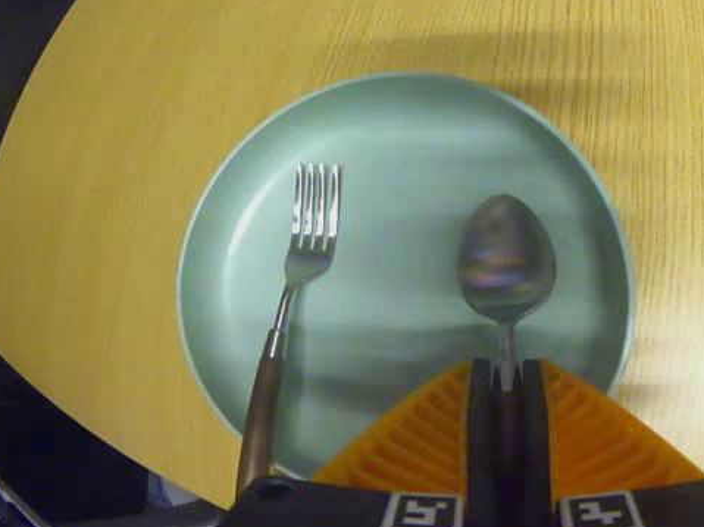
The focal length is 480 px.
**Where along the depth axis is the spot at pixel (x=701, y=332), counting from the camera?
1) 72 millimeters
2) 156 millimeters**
2

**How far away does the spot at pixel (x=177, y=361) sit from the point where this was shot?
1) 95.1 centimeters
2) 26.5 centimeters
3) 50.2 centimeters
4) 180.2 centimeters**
2

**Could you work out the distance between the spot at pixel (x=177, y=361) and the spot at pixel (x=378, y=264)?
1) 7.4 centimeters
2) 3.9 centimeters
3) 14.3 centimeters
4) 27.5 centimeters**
3

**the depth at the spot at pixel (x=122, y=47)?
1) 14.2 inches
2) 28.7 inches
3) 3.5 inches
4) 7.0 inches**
1

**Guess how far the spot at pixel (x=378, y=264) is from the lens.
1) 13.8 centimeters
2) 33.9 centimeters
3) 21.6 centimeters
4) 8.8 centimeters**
3

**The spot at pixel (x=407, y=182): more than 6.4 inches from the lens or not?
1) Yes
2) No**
1

